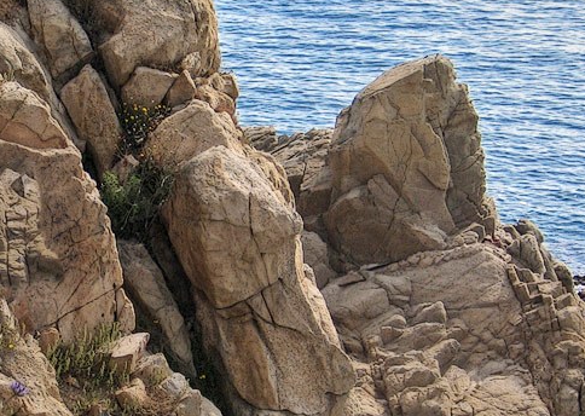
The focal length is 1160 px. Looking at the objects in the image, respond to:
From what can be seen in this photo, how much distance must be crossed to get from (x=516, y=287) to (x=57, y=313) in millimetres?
10172

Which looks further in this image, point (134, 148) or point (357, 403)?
point (357, 403)

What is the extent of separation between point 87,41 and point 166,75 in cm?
105

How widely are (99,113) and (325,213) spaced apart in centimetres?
781

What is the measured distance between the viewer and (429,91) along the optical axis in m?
20.7

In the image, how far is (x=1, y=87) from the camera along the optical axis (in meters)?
11.3

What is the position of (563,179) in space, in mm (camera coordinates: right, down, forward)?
(7393, -768, 32060)

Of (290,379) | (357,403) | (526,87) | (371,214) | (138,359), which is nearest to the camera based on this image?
(138,359)

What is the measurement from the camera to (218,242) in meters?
13.4

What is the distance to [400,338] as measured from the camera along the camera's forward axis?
1880 cm

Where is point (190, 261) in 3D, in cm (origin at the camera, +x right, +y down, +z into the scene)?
(-122, 64, 1374)

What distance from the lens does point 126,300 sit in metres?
12.3

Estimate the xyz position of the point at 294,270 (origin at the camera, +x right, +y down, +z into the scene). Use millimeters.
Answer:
(19, 757, 14075)

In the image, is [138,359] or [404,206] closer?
[138,359]

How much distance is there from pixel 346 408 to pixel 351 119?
26.8 feet

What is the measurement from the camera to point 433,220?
68.3 feet

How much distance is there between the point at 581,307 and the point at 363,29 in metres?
22.7

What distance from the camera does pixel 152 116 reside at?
14.4m

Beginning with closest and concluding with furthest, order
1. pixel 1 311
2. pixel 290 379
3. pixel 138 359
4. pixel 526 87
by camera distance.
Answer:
pixel 1 311
pixel 138 359
pixel 290 379
pixel 526 87

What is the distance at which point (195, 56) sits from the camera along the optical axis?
49.5 feet

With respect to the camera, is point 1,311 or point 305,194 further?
point 305,194

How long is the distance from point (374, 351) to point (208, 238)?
5.91 meters

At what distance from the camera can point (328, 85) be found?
35919mm
